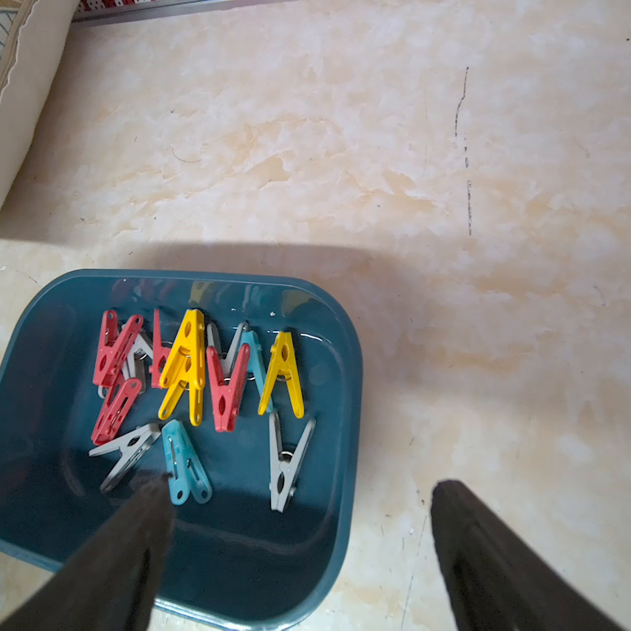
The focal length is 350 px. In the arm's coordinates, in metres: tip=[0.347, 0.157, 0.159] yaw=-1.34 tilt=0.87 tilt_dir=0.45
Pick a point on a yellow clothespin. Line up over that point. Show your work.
Yellow clothespin: at (284, 360)
Where the gripper would land: (337, 491)
Error right in the picture ≈ -0.041 m
Error up in the picture ≈ 0.073 m
Picture right, in the arm's axes = (cos(yaw), sin(yaw)) = (cos(-1.34), sin(-1.34)) = (0.229, -0.973)
Picture up, in the arm's axes = (-sin(yaw), cos(yaw)) = (0.973, 0.229)
Move = error right · picture right + error up · picture up = -0.041 · (0.229, -0.973) + 0.073 · (0.973, 0.229) = (0.062, 0.057) m
Goal = tip + move = (0.347, 0.157) + (0.062, 0.057) = (0.409, 0.214) m
Distance to move = √(0.062² + 0.057²) = 0.084 m
Already lined up (within 0.02 m)? 0.084 ≥ 0.02, so no
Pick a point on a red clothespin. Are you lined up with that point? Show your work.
Red clothespin: at (122, 395)
Where the gripper would land: (337, 491)
Error right in the picture ≈ -0.167 m
Error up in the picture ≈ 0.055 m
Picture right, in the arm's axes = (cos(yaw), sin(yaw)) = (cos(-1.34), sin(-1.34)) = (0.229, -0.973)
Picture up, in the arm's axes = (-sin(yaw), cos(yaw)) = (0.973, 0.229)
Move = error right · picture right + error up · picture up = -0.167 · (0.229, -0.973) + 0.055 · (0.973, 0.229) = (0.015, 0.175) m
Goal = tip + move = (0.347, 0.157) + (0.015, 0.175) = (0.362, 0.332) m
Distance to move = √(0.015² + 0.175²) = 0.176 m
Lined up (within 0.02 m)? 0.176 ≥ 0.02, so no
